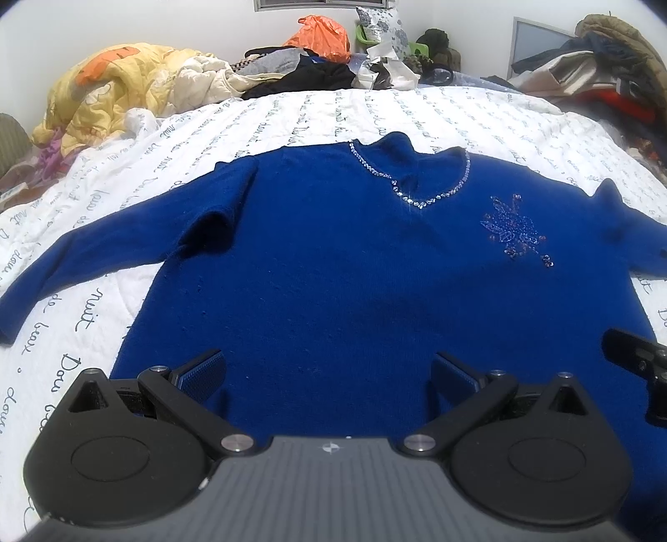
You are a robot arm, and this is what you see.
From where this photo was taken, how far away is the bed at (292,120)?

~46.8 cm

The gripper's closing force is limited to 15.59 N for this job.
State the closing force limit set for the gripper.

The gripper's closing force is limited to 15.59 N.

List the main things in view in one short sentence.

A long-sleeved top lies on a bed, with a yellow duvet, an orange bag and piles of clothes behind it, and a black gripper in front.

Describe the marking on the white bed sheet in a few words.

Rows of dark cursive-style writing

Please report the distance between the lens and the crumpled yellow duvet at (112,87).

~55.2 cm

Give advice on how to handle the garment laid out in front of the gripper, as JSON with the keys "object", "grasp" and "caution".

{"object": "blue long-sleeved top", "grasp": "pinch a plain fold of fabric at the hem or a sleeve", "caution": "avoid snagging the beaded decorations and keep the bed sheet out of the grip"}

The spot at (561,114) from the crumpled yellow duvet at (112,87), distance?

~121.8 cm

